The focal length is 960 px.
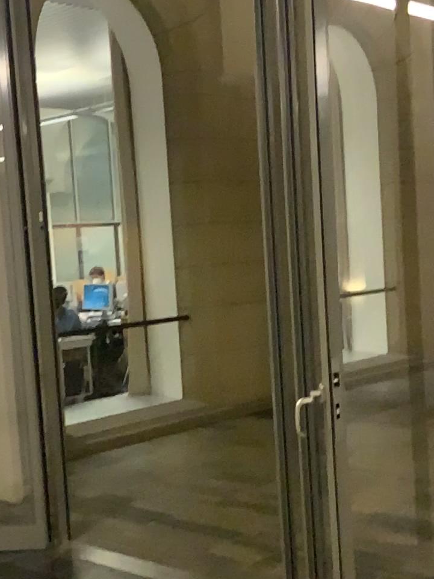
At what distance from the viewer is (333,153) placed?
3009 millimetres

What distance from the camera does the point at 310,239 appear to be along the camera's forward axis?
119 inches

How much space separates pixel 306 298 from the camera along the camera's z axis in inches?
121

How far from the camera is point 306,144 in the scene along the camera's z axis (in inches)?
119

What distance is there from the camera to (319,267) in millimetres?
3037

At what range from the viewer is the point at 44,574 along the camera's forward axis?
14.8 ft

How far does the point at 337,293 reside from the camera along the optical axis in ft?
10.1
